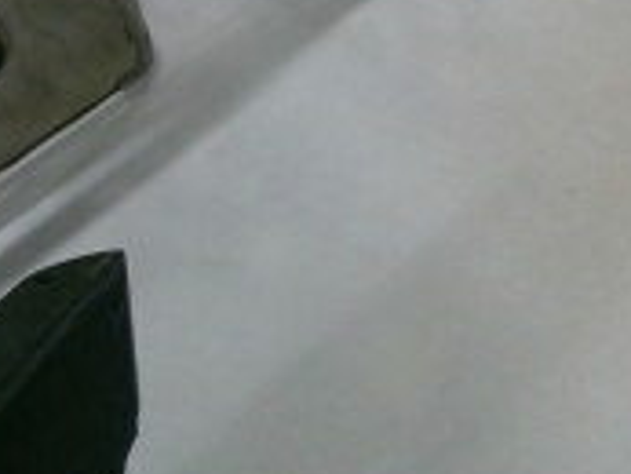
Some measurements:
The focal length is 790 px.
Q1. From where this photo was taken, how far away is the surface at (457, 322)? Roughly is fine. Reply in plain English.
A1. Looking through the camera, the surface at (457, 322) is about 18 centimeters away.

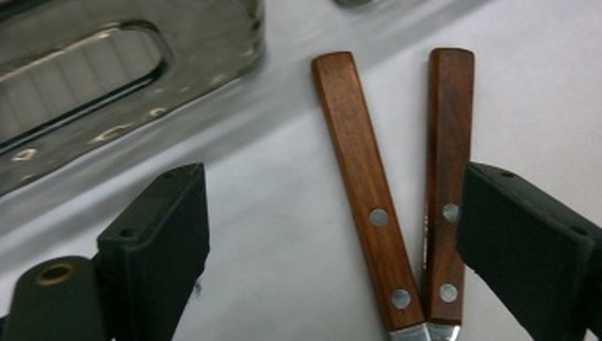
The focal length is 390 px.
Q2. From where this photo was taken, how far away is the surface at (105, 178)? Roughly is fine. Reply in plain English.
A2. Looking through the camera, the surface at (105, 178) is about 14 centimeters away.

